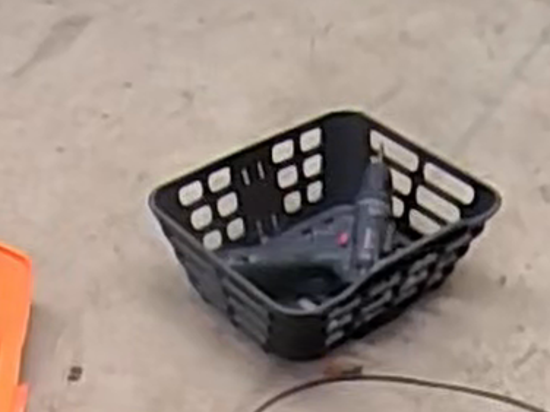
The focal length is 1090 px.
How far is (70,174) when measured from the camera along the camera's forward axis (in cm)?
142.7

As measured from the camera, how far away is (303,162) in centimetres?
132.5

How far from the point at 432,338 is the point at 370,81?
578mm

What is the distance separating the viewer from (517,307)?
48.00 inches

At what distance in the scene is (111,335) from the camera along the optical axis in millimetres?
1165

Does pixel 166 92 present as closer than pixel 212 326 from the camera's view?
No

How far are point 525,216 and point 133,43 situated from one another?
2.199ft

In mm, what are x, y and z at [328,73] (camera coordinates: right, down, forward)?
(81, -201, 1662)

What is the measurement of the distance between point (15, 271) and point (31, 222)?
0.173 metres

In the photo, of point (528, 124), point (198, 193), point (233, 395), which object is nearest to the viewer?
point (233, 395)

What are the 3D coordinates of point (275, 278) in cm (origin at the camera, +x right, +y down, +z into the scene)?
(0.1, 8.1, 121.5)

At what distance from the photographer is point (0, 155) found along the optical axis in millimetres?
1455

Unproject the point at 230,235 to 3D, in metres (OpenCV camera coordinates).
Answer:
(-0.052, 0.035, 1.275)

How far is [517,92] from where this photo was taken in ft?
5.281

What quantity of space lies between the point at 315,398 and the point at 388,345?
0.113 m

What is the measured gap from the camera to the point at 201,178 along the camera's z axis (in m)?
1.241

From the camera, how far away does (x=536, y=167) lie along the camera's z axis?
1468mm

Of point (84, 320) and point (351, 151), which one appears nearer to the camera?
point (84, 320)

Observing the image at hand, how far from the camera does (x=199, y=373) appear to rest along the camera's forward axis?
3.650ft

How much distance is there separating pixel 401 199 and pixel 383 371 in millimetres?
252

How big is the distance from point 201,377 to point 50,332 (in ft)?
0.597

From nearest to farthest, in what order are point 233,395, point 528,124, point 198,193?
point 233,395, point 198,193, point 528,124
